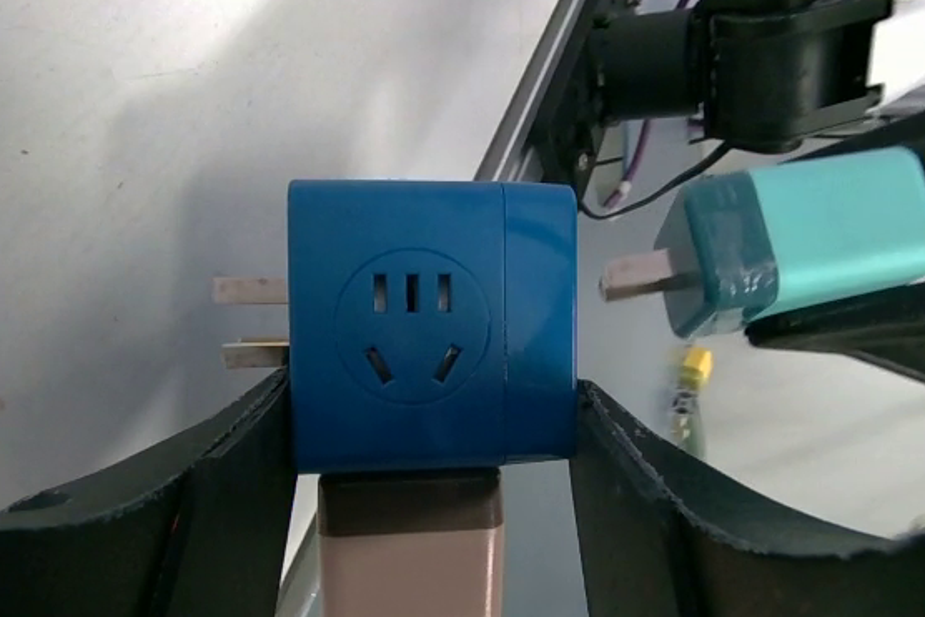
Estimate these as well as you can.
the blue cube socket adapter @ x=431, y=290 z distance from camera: 12.9 cm.
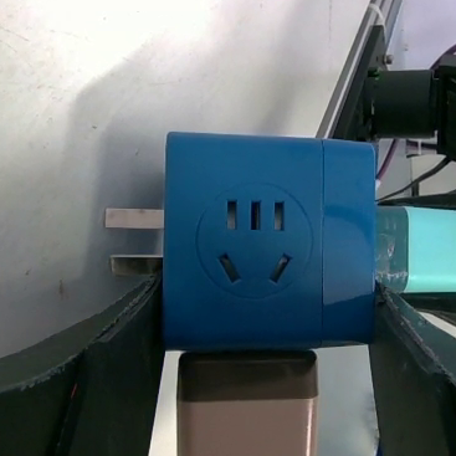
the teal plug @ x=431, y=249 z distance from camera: 15.0 cm.
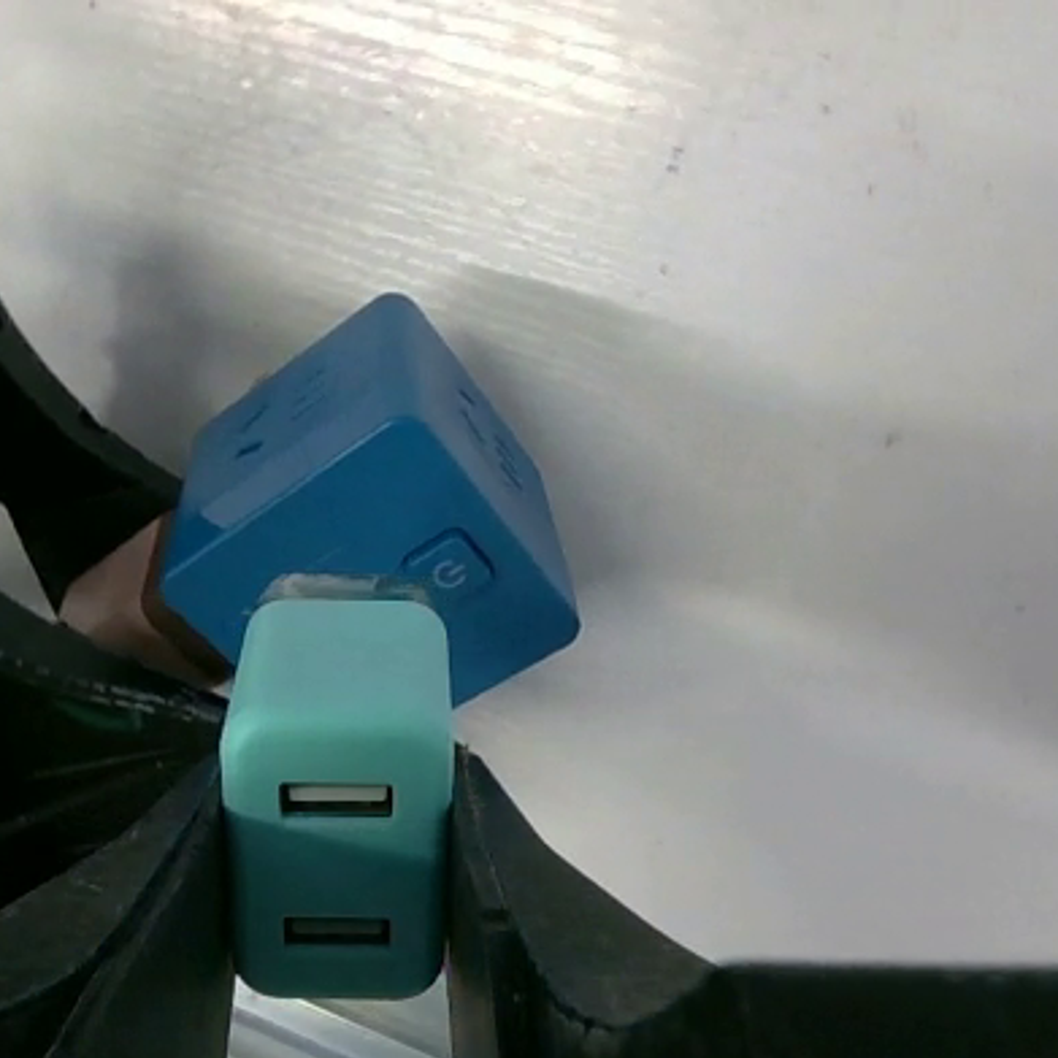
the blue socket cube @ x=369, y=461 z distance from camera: 18.1 cm.
